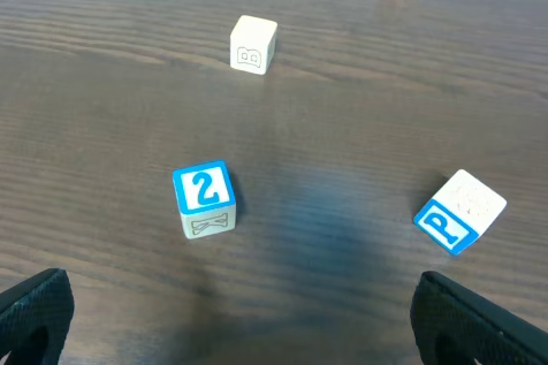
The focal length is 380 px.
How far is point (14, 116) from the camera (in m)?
0.270
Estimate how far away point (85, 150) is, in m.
0.254
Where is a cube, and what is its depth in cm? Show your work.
Position in the image: (459, 213)
Edges: (436, 240), (484, 184)
Apparent size = √((484 − 436)² + (240 − 184)²) = 74 px
Physical size ≈ 4.1 cm
Distance = focal length × physical size ÷ apparent size = 380 × 4.1 ÷ 74 = 21.1 cm
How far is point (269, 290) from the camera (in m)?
0.202
